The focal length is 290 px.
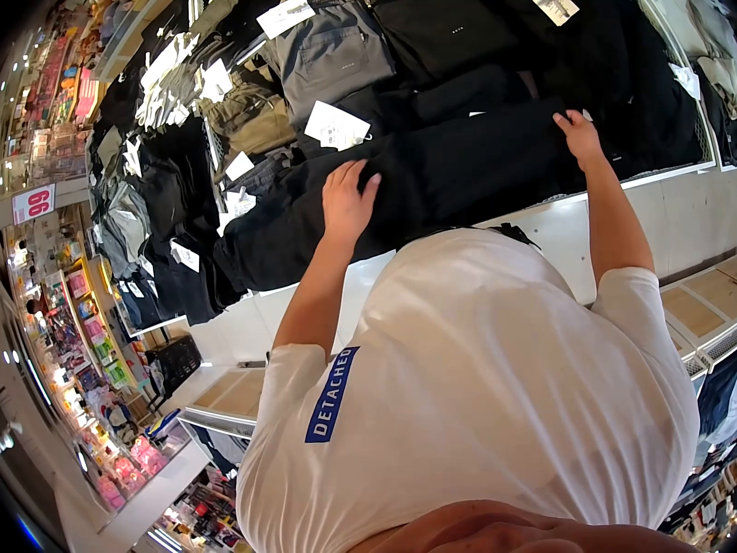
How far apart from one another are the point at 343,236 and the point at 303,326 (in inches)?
6.33

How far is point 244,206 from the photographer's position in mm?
667

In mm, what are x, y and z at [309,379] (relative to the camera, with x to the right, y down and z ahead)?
(-81, 140, 364)

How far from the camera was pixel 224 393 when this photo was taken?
63.40 inches

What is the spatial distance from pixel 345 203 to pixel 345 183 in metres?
0.039

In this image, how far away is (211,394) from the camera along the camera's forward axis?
165.1cm

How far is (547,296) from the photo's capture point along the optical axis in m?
0.258

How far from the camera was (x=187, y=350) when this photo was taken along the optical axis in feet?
7.058

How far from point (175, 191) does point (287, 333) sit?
2.103 feet

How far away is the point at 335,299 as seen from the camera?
479 millimetres

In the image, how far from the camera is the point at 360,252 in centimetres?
62.8

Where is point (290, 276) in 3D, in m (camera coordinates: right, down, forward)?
(-0.190, 0.001, 0.673)

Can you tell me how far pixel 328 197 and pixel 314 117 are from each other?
0.590ft

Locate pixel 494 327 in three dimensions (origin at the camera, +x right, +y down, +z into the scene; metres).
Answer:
(0.120, 0.049, 0.250)

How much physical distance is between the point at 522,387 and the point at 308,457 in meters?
0.192

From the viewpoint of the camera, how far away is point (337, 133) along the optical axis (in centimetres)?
51.5

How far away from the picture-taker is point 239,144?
2.383 ft

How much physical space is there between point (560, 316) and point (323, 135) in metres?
0.518
